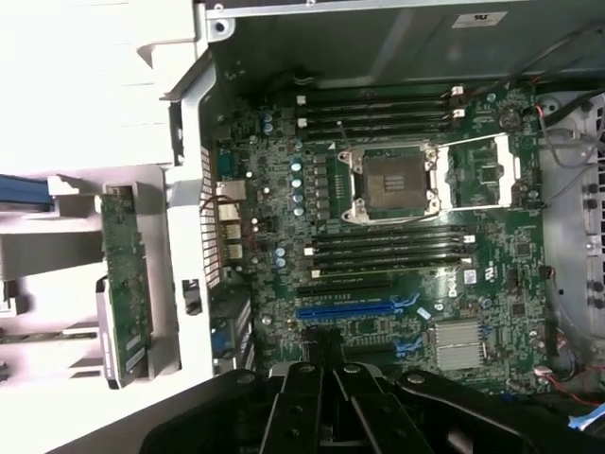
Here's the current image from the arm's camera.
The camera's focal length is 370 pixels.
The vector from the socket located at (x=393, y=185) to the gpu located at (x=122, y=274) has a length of 251 mm.
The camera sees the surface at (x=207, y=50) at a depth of 204 mm.
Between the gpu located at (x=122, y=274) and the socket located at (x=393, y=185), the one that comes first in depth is the gpu.
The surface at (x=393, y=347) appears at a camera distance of 355 mm.
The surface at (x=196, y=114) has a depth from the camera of 215 mm.
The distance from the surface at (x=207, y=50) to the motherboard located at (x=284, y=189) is 162 mm.
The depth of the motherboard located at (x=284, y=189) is 350 mm.
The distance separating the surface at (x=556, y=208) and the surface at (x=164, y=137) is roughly 397 mm.
